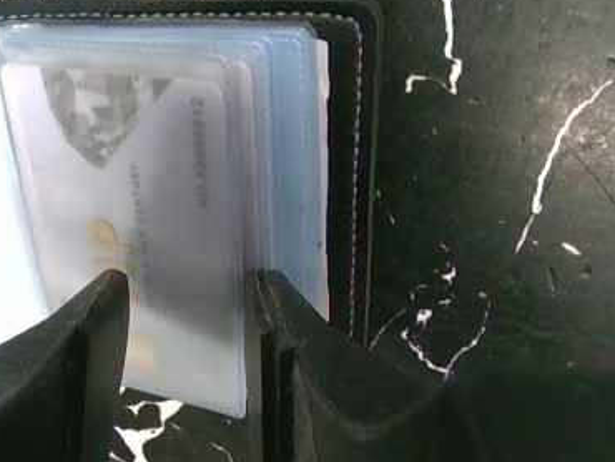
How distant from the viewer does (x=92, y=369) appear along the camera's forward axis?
0.336 feet

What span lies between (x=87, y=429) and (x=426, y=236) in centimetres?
8.6

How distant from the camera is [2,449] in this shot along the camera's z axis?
58 mm

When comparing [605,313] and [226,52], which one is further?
[605,313]

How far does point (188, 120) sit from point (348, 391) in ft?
0.240

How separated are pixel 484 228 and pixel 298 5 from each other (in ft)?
0.205

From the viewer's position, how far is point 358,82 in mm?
133

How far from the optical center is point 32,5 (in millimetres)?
140

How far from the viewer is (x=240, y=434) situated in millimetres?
197

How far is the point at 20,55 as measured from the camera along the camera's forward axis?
134mm

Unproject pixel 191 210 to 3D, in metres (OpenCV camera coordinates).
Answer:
(-0.026, -0.005, 0.143)

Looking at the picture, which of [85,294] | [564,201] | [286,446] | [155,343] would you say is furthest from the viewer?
[155,343]

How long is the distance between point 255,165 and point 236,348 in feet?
0.167

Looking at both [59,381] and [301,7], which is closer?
[59,381]

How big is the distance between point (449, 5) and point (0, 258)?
126 mm

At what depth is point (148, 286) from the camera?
157 millimetres

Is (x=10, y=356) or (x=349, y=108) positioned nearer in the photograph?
(x=10, y=356)

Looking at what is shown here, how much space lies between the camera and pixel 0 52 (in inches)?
5.37

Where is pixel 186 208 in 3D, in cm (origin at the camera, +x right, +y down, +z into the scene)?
(-2.7, -0.5, 14.3)

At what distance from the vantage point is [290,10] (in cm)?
13.1

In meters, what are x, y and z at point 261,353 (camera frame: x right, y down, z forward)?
(-0.008, 0.022, 0.117)

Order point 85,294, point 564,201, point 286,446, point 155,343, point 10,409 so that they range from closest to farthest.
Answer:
point 10,409, point 286,446, point 85,294, point 564,201, point 155,343

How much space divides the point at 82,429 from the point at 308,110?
0.072m
